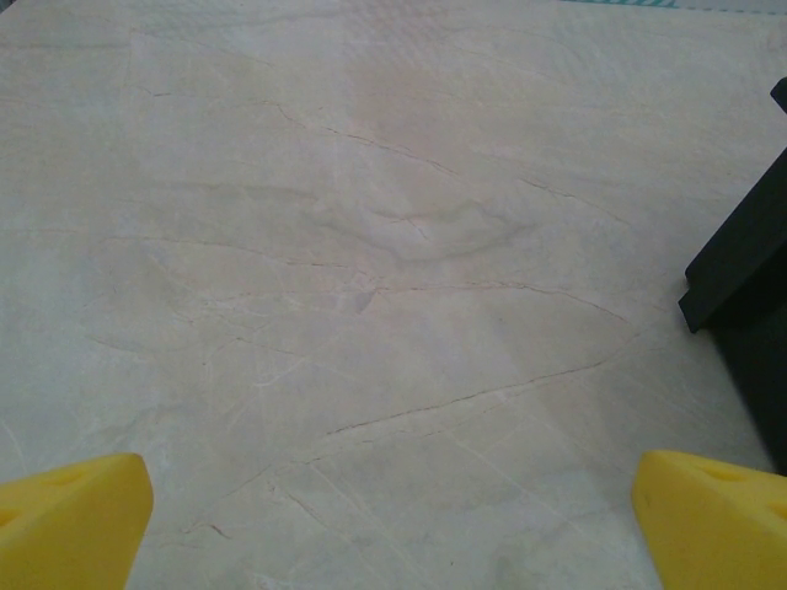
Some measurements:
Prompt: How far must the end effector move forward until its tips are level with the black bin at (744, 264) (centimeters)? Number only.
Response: 7

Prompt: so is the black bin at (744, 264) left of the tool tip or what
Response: No.

